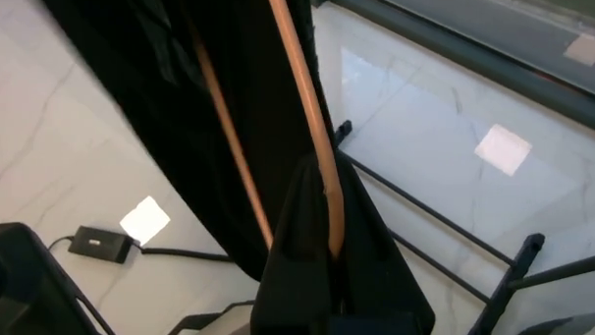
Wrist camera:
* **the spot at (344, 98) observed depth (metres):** 1.32
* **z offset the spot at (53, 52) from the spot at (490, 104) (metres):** 0.48
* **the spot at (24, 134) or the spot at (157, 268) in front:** spot at (157, 268)
